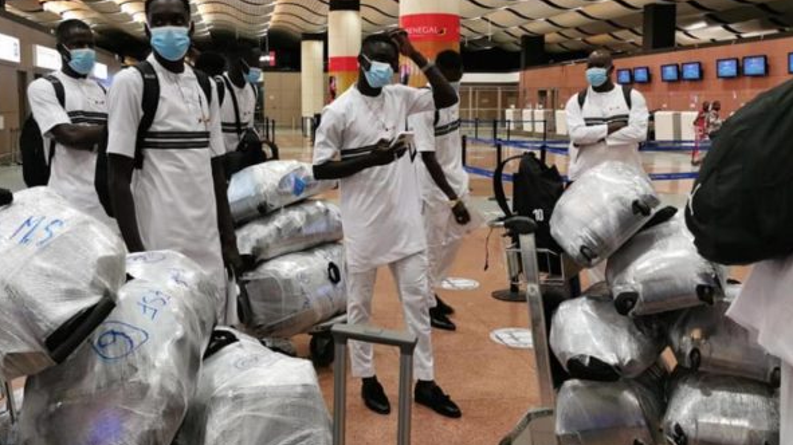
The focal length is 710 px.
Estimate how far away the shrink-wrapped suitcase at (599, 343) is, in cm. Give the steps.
Endpoints: (548, 338), (662, 338)
Real size ≈ 38.2 cm
Size in the image = 662 - 548 = 114 px
Distance = focal length * real size / size in the image = 710 * 38.2 / 114 = 237.9 cm
